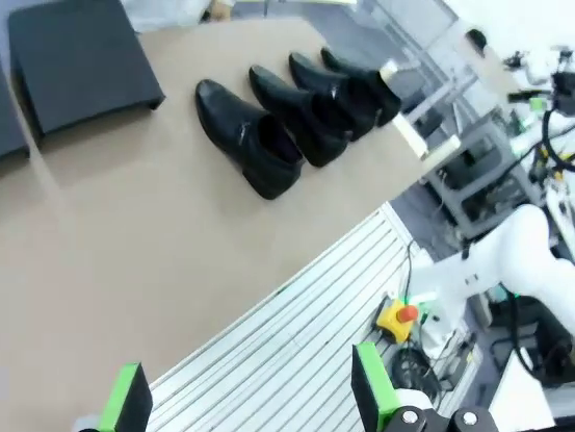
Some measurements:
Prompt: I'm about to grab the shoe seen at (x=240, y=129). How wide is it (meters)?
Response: Approximately 0.103 meters.

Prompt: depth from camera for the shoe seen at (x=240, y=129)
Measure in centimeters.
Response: Approximately 61.2 centimeters.

